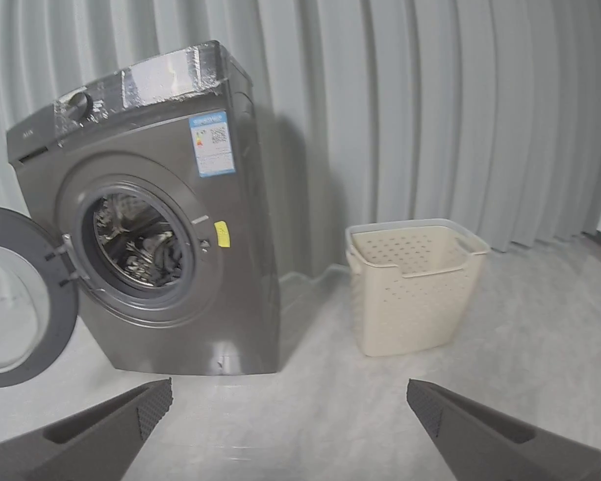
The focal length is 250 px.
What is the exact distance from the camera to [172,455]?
0.467 m

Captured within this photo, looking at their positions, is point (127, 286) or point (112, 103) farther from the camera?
point (127, 286)

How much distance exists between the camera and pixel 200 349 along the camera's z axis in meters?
0.643

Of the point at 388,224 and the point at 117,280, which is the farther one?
the point at 388,224

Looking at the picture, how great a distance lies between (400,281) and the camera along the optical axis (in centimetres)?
61.0

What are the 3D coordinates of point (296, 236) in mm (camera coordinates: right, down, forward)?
(-18, -18, 1112)

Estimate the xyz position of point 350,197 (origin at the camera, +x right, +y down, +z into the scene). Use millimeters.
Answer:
(214, -185, 1077)

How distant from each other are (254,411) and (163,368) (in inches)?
12.95

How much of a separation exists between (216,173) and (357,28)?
2.633 ft

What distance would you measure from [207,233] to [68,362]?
0.923m

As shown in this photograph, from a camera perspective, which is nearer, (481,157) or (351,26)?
(351,26)

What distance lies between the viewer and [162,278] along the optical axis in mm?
653

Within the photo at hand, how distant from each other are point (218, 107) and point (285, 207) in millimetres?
668

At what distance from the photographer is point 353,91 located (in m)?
0.888

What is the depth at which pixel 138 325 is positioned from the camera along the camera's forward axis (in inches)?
23.71

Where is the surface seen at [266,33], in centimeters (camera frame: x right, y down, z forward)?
(-11.1, -75.9, 77.7)

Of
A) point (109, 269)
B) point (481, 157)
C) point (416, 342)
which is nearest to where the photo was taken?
point (109, 269)

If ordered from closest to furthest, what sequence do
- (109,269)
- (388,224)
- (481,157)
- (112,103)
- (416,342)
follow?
(112,103)
(109,269)
(416,342)
(388,224)
(481,157)

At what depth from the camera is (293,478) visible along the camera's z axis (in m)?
0.433

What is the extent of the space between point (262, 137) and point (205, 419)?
962mm

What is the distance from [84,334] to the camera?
873mm

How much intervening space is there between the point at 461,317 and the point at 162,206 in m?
0.861

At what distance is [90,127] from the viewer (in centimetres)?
37.9
